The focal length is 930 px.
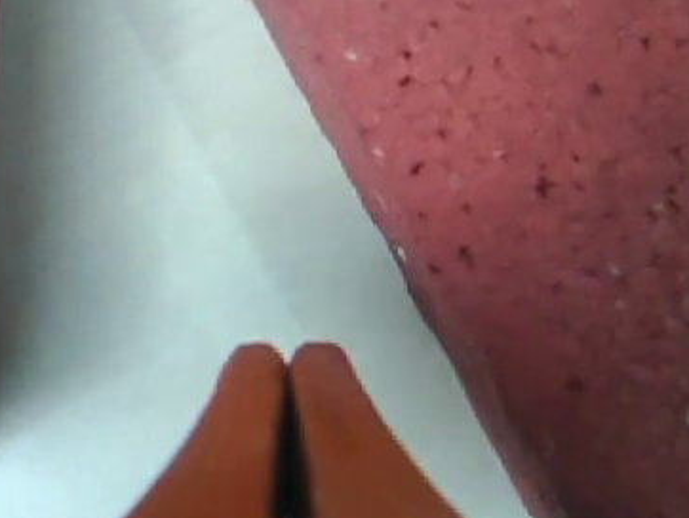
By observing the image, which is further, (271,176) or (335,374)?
(271,176)

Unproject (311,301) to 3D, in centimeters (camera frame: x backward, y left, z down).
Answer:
(-17.2, 0.6, 0.8)

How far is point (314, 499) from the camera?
8.4 cm

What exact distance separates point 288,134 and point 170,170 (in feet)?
0.074

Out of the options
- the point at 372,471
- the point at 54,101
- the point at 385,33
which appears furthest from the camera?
the point at 54,101

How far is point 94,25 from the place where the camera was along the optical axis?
165 mm

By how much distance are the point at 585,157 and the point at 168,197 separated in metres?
0.078

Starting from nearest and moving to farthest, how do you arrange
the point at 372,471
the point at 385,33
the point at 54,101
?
the point at 372,471, the point at 385,33, the point at 54,101

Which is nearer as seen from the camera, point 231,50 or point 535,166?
point 535,166

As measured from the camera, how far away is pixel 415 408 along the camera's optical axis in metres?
0.176

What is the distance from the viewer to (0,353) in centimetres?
16.7

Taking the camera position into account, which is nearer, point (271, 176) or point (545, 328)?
point (545, 328)

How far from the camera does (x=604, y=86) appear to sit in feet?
0.403

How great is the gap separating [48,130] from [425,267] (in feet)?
0.263

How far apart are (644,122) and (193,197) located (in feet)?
0.264

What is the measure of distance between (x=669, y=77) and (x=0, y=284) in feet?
0.380

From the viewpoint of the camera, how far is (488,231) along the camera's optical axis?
0.404 feet

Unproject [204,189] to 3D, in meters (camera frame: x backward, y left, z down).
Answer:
(-0.169, 0.025, -0.013)

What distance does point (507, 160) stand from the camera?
12.3 centimetres

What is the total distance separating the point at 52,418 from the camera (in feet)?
0.554

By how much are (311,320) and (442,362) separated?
2.5 centimetres

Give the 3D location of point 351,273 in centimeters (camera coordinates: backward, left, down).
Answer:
(-17.3, -0.1, 0.3)

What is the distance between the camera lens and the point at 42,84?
0.540 ft
